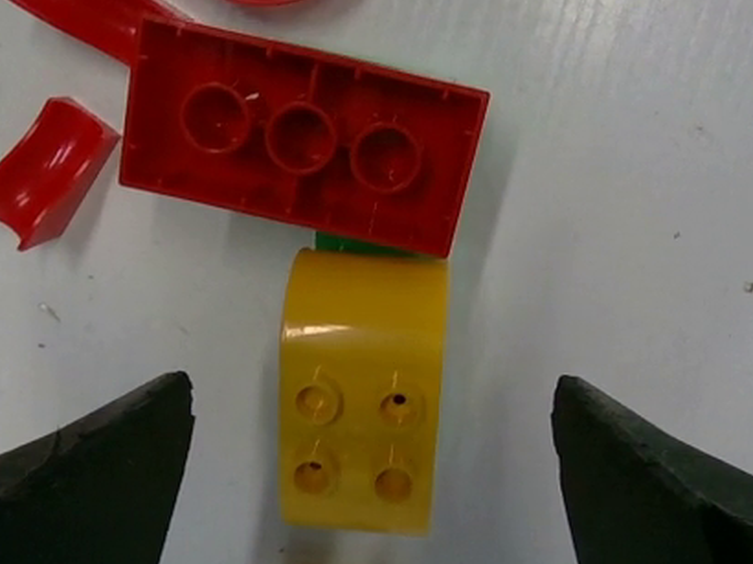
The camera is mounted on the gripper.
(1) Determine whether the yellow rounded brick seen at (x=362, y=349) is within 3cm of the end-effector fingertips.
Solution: yep
